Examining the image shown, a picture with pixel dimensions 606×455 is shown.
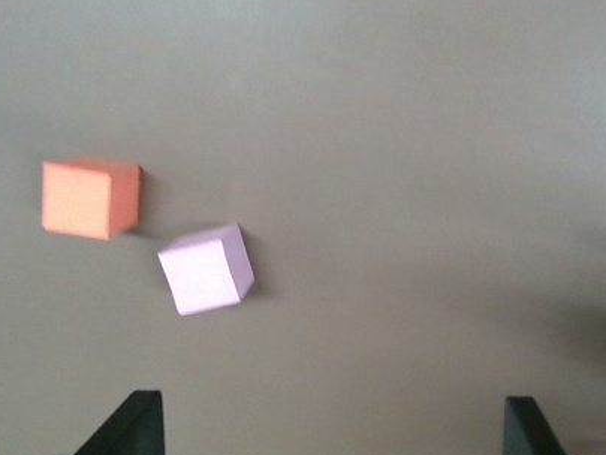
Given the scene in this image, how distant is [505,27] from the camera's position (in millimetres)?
502

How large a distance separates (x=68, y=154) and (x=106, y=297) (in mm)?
149

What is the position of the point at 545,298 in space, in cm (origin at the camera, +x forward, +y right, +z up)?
(56.1, 24.3, -7.2)

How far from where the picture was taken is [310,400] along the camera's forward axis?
2.053 feet

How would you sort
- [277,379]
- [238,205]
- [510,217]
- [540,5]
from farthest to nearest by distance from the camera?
[277,379] → [238,205] → [510,217] → [540,5]

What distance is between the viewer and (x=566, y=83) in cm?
50.6

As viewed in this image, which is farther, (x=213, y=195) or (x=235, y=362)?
(x=235, y=362)

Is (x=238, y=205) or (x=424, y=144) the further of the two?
(x=238, y=205)

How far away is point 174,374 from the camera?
639 mm

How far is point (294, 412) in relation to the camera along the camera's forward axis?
63.2cm

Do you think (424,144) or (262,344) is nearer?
(424,144)

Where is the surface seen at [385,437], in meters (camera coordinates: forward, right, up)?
(0.626, 0.090, -0.226)

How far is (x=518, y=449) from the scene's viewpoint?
13.3cm

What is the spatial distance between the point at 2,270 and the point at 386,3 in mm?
471

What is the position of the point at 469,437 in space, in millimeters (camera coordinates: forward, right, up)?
(612, 179, -226)

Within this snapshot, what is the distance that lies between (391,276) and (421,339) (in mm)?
75

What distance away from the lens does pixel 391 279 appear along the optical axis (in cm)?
57.8

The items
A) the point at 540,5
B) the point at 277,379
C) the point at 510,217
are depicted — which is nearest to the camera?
the point at 540,5

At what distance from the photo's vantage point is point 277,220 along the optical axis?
57.9 centimetres

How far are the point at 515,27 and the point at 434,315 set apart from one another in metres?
0.288

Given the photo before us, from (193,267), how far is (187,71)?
18.3cm

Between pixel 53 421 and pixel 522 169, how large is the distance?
568mm

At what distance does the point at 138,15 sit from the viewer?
21.52 inches
